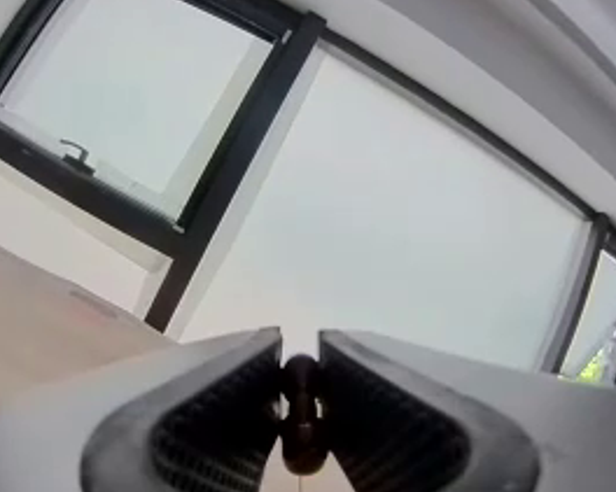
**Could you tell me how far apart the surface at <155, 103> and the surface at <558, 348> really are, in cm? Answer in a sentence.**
The Euclidean distance from the surface at <155, 103> to the surface at <558, 348> measures 201.2 cm.

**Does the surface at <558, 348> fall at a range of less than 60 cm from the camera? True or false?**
false

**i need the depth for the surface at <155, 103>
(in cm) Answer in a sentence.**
From the lens, the surface at <155, 103> is about 105.3 cm away.

